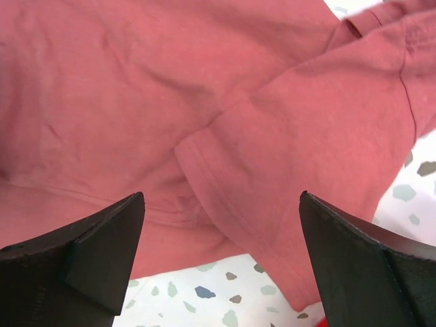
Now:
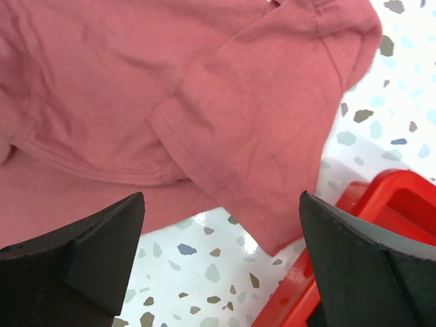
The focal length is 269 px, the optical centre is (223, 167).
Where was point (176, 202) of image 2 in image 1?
[198, 246]
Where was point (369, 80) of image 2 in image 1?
out of view
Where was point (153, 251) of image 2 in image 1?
[168, 290]
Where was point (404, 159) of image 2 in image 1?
out of view
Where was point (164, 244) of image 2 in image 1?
[180, 285]
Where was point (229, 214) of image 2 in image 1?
[255, 262]
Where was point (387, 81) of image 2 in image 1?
out of view
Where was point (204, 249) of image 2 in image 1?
[224, 294]
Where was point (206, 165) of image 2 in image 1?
[236, 211]
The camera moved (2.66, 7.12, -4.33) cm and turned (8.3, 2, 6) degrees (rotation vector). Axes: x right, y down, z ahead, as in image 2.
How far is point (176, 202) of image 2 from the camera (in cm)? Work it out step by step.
Match in image 1: (198, 246)
Lens distortion: small
With the camera's turn undone = (198, 246) rotated by (-8.3, -2, -6) degrees = (198, 294)
Shift in y = 294 - 202 = 92 px
Pixels from centre = 294 - 167 = 127 px
Depth = (focal length · move down - pixels from centre · move ahead) / shift = (269 · 7.12 - 127 · (-4.33)) / 92 = (1915.28 - (-549.91)) / 92 = 2465.19 / 92 = 26.8 cm
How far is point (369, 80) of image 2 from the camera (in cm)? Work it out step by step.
Match in image 1: out of view, so can't triangulate
Depth by eye ≈ 26.3 cm
